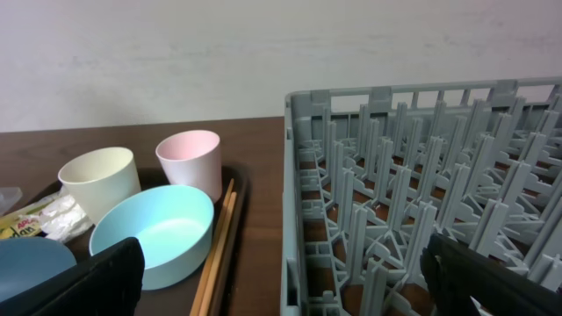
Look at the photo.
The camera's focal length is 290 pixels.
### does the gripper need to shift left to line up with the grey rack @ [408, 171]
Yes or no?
No

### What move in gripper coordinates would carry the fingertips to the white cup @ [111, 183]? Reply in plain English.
The TCP reaches the white cup @ [111, 183] after a tool-frame translation of 180 mm to the left, 80 mm down and 192 mm forward.

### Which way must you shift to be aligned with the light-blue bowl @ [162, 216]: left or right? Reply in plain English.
In the photo, the light-blue bowl @ [162, 216] is found to the left of the gripper.

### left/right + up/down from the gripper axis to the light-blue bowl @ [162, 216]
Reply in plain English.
The alignment correction needed for the light-blue bowl @ [162, 216] in the end effector's frame is 137 mm to the left and 131 mm down.

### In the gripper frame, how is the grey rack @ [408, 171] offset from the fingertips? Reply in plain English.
In the end effector's own frame, reaching the grey rack @ [408, 171] takes a move of 122 mm to the right, 52 mm down and 167 mm forward.

